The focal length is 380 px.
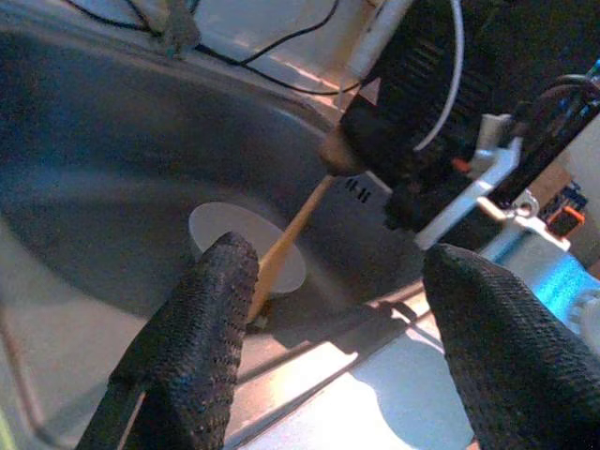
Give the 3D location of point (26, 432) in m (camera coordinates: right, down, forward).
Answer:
(-0.080, 0.059, 0.110)

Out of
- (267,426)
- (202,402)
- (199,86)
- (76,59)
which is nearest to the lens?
(202,402)

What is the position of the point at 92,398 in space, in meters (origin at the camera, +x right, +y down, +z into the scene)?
(-0.070, 0.057, 0.126)

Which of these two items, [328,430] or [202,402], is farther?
[328,430]

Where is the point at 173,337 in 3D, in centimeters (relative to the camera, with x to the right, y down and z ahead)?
(-2.1, 1.8, 6.3)

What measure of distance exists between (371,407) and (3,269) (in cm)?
17.4

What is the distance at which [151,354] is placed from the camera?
6.1 cm

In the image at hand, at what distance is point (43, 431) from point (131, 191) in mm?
388

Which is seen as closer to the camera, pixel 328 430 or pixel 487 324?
pixel 487 324

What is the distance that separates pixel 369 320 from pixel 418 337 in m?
0.042

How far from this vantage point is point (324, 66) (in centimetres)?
70.3

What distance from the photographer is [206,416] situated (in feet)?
0.203

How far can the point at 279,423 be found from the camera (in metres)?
0.157

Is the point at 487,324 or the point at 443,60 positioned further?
the point at 443,60

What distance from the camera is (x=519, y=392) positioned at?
6.1cm

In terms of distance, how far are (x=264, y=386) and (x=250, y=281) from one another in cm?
9.0

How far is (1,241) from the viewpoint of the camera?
15.4cm

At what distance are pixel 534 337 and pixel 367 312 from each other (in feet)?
0.619

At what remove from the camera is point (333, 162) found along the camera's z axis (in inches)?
11.54

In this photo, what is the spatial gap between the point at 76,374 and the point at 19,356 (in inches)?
0.72

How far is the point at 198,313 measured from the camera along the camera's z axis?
6.7cm

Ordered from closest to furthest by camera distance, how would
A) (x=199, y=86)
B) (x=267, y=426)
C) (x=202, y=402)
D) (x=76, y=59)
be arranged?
1. (x=202, y=402)
2. (x=267, y=426)
3. (x=76, y=59)
4. (x=199, y=86)

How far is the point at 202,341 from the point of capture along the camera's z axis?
6.3cm
